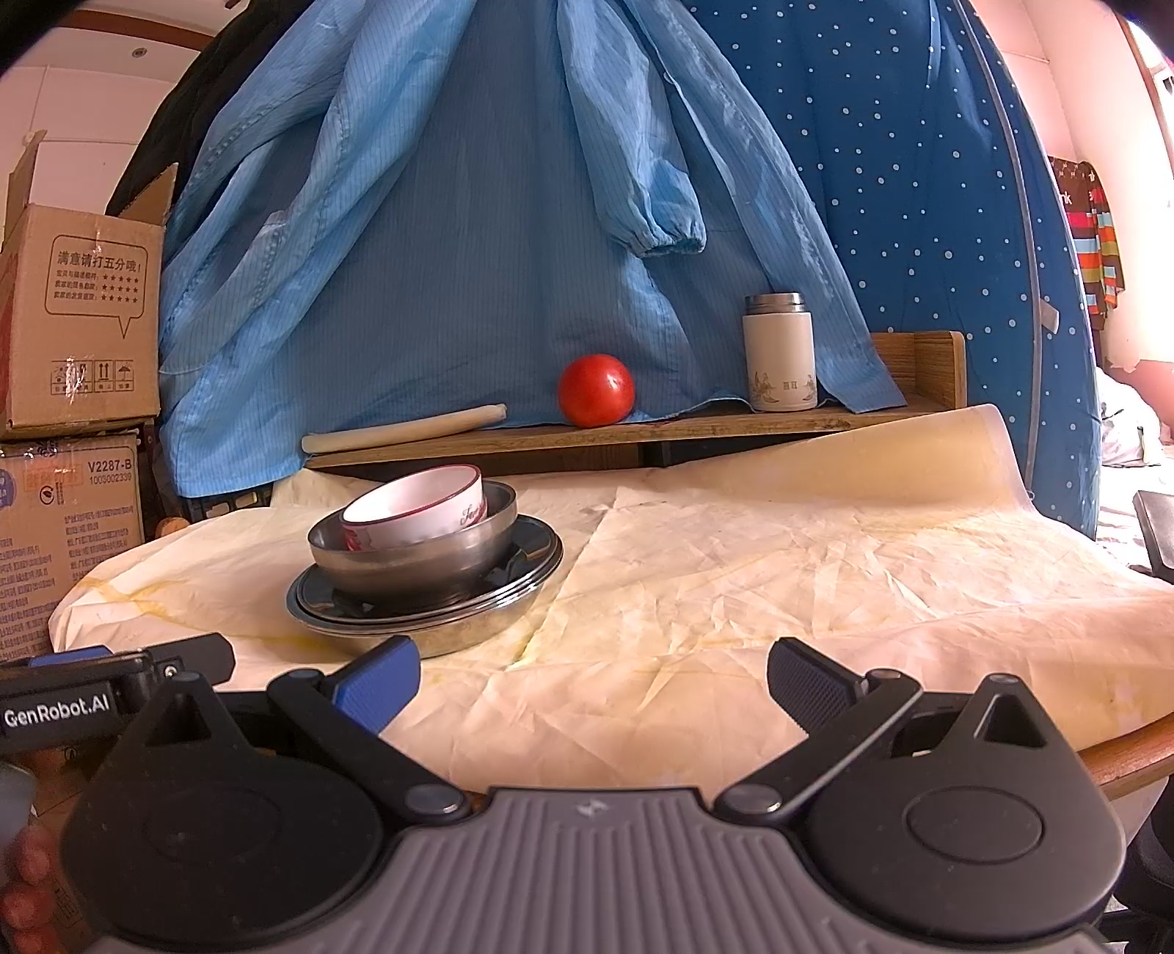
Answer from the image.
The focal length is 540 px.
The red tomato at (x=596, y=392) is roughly 71 mm across.
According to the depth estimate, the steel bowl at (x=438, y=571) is 262 mm from the camera.
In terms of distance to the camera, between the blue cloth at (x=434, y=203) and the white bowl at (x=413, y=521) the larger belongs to the blue cloth.
